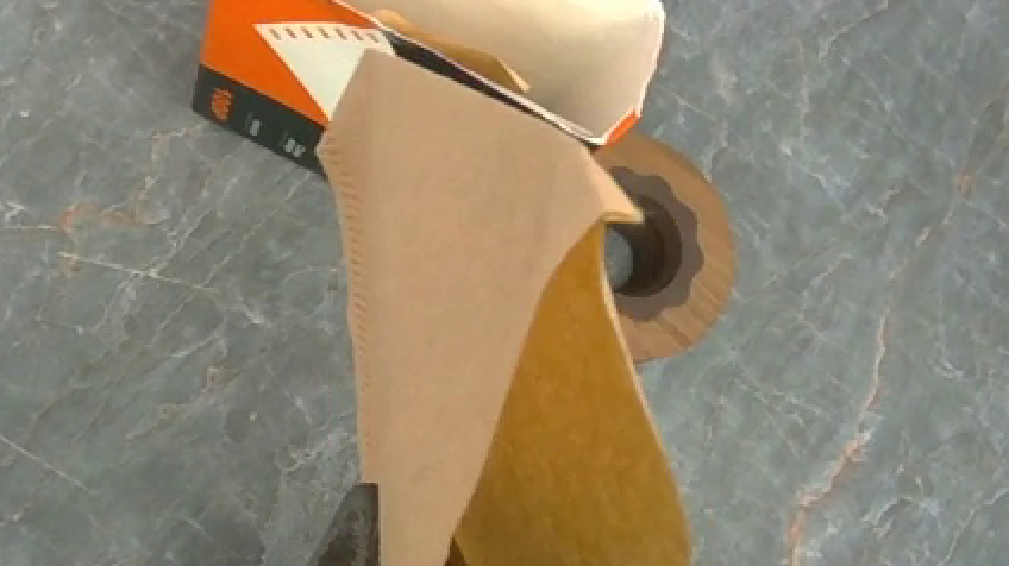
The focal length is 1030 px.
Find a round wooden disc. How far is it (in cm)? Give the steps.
Location: (677, 286)
Edges: (656, 142), (685, 347)
Span in pixels = sqrt((685 - 656)^2 + (347 - 142)^2) = 207 px
Actual span ≈ 9.0 cm
Depth = focal length * actual span / span in pixels = 1030 * 9.0 / 207 = 44.8 cm
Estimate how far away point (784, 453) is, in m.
0.475
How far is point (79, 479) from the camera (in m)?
0.389
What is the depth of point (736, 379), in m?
0.474
